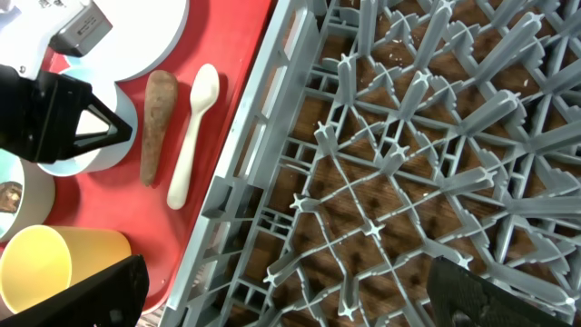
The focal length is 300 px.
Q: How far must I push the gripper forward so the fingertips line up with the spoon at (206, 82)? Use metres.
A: 0.255m
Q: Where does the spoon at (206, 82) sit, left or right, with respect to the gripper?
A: left
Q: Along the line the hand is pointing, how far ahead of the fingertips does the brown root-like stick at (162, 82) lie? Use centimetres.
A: 24.7cm
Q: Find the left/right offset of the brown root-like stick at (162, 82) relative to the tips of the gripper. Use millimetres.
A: 135mm left
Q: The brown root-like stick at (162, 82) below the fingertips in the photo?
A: no
